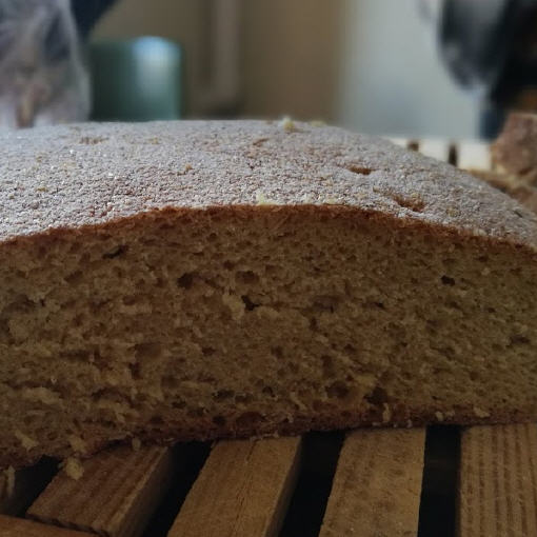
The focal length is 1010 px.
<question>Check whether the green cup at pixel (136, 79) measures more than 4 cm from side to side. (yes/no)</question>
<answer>yes</answer>
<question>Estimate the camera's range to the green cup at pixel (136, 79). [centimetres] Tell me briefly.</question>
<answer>Looks like 90.1 cm.</answer>
